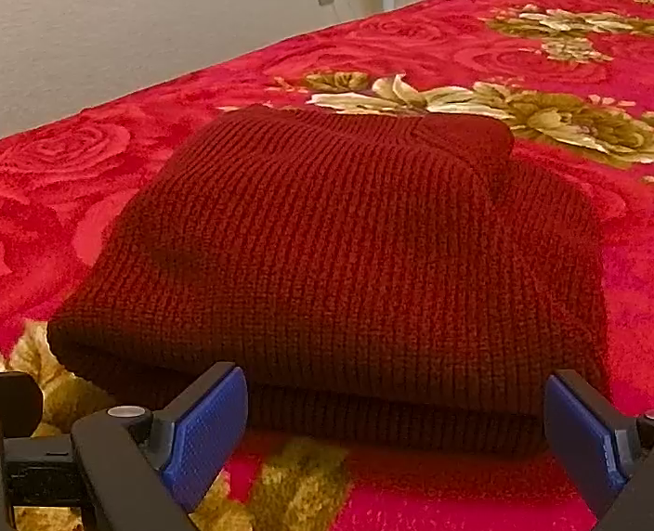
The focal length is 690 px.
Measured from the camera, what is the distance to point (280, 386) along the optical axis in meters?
0.297

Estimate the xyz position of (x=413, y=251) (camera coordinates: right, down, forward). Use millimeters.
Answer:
(37, -6, 298)

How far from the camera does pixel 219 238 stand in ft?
1.037

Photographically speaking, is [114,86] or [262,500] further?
[114,86]

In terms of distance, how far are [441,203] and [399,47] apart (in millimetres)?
705

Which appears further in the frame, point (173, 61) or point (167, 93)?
point (173, 61)

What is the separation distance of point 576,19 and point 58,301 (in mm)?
1054

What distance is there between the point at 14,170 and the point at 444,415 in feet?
1.678

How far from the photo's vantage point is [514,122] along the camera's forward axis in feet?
2.226

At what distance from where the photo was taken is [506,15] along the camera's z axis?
117.8 cm

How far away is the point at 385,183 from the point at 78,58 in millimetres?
1510

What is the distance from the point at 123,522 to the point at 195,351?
0.726 feet

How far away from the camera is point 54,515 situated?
10.40 inches

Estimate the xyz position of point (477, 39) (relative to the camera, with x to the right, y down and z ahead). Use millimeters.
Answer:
(226, -343, 1001)

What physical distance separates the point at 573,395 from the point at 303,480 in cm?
20.1

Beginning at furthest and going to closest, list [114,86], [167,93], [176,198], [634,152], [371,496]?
1. [114,86]
2. [167,93]
3. [634,152]
4. [176,198]
5. [371,496]

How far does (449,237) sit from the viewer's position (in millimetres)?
300

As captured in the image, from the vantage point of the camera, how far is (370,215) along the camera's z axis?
318mm

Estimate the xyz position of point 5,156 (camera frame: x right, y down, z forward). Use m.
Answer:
(-0.335, -0.107, 0.661)

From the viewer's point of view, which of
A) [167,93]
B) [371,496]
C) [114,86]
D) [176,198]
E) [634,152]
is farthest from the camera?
[114,86]

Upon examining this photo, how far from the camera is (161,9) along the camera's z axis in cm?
176.8

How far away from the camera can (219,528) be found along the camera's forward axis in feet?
0.912

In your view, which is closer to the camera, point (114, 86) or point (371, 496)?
point (371, 496)
